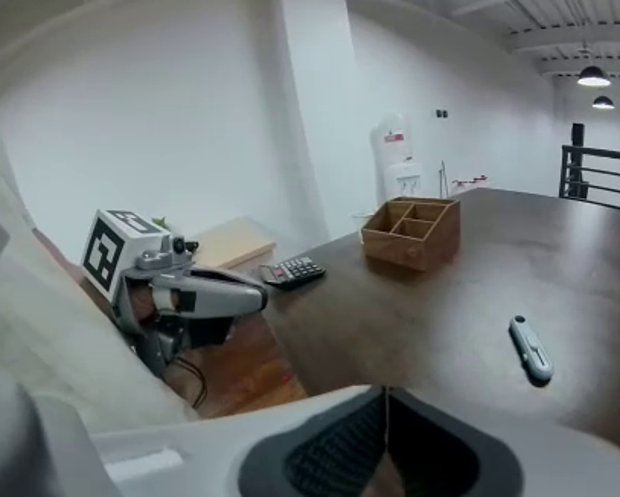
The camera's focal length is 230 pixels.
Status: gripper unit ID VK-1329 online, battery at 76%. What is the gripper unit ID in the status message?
The gripper unit ID is VK-1329.
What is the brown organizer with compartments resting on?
The brown organizer is resting on the dark tabletop.
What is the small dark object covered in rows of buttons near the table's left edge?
A calculator
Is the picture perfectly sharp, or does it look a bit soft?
The picture looks a bit soft, with fine details slightly blurred.
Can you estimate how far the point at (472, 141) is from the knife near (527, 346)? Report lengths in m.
3.36 m
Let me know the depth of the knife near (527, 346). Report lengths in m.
0.17 m
